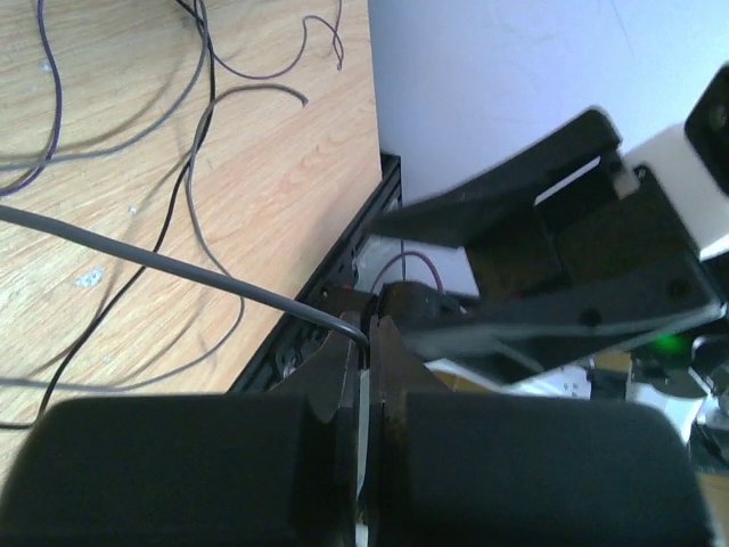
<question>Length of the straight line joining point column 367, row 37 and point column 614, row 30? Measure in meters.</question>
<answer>About 0.286 m, straight-line.</answer>
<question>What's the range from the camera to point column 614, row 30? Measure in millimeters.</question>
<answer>It's 509 mm away.</answer>
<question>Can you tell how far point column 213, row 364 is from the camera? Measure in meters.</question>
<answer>Estimated at 0.362 m.</answer>
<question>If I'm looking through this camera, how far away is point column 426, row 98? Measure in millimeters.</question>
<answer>About 637 mm.</answer>
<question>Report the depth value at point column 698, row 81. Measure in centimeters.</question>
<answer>It's 51.3 cm away.</answer>
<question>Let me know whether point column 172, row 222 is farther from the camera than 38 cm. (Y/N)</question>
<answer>N</answer>
